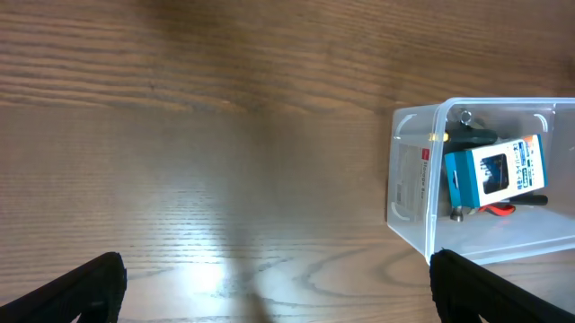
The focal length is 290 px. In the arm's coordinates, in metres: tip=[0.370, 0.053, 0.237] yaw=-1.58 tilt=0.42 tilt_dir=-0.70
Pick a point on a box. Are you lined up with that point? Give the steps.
Box: at (496, 171)
Going straight down, the gripper lands at: (228, 162)
Error right in the picture ~ 0.343 m
Error up in the picture ~ -0.015 m
Picture right, in the arm's axes = (cos(yaw), sin(yaw)) = (cos(-1.58), sin(-1.58)) = (-0.009, -1.000)
Picture up, in the arm's axes = (-sin(yaw), cos(yaw)) = (1.000, -0.009)
Move = error right * picture right + error up * picture up = 0.343 * (-0.009, -1.000) + (-0.015) * (1.000, -0.009) = (-0.018, -0.343) m
Goal = tip + move = (0.370, 0.053) + (-0.018, -0.343) = (0.352, -0.290) m
Length of the move = sqrt((-0.018)**2 + (-0.343)**2) = 0.343 m
Lined up (within 0.02 m)? 0.343 >= 0.02, so no
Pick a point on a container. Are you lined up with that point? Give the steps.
Container: at (490, 238)
Going straight down, the gripper lands at: (228, 162)
Error right in the picture ~ 0.362 m
Error up in the picture ~ -0.115 m
Picture right, in the arm's axes = (cos(yaw), sin(yaw)) = (cos(-1.58), sin(-1.58)) = (-0.009, -1.000)
Picture up, in the arm's axes = (-sin(yaw), cos(yaw)) = (1.000, -0.009)
Move = error right * picture right + error up * picture up = 0.362 * (-0.009, -1.000) + (-0.115) * (1.000, -0.009) = (-0.118, -0.361) m
Goal = tip + move = (0.370, 0.053) + (-0.118, -0.361) = (0.252, -0.308) m
Length of the move = sqrt((-0.118)**2 + (-0.361)**2) = 0.380 m
Lined up (within 0.02 m)? 0.380 >= 0.02, so no
